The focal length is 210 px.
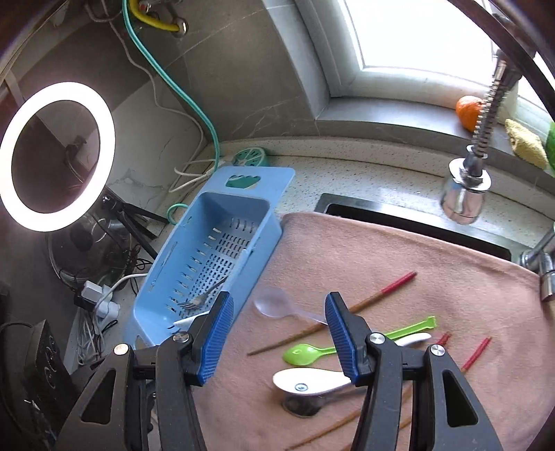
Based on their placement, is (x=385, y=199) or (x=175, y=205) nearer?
(x=385, y=199)

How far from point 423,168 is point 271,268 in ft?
1.037

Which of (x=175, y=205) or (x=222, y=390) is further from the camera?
(x=175, y=205)

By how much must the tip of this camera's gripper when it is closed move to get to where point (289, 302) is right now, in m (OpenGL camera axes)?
(0.012, -0.038, -0.125)

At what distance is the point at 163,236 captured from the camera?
19.67 inches

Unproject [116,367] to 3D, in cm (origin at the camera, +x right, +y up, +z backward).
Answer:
(-5.8, -4.5, -5.0)

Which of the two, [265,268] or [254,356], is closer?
[254,356]

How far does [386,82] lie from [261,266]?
42.2 cm

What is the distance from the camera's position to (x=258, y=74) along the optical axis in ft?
1.001

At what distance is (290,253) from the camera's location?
28.8 cm

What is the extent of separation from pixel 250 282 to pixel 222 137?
43.4cm

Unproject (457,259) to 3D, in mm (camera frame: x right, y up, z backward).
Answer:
(213, -21, -190)

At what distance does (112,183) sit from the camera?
375 mm

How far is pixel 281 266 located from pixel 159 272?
0.219 meters

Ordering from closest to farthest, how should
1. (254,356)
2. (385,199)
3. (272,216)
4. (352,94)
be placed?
(254,356), (272,216), (385,199), (352,94)

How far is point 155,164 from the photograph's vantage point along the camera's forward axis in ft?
1.512

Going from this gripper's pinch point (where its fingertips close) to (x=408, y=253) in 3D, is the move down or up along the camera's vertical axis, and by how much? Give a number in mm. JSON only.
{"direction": "up", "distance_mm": 23}

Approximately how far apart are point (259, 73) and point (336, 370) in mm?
470

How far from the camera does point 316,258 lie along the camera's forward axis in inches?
10.65

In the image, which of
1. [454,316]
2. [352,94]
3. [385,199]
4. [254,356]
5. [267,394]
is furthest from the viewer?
[352,94]

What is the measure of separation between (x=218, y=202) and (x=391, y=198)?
11.97 inches

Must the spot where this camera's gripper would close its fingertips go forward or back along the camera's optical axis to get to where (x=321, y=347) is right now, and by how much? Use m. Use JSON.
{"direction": "forward", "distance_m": 0.084}

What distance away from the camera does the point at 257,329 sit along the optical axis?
0.822ft

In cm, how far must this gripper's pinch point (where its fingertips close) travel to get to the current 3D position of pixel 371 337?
6.6

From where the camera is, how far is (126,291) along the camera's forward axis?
46.0 cm

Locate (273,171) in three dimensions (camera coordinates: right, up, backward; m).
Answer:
(-0.008, 0.107, -0.317)

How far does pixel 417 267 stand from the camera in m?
0.213
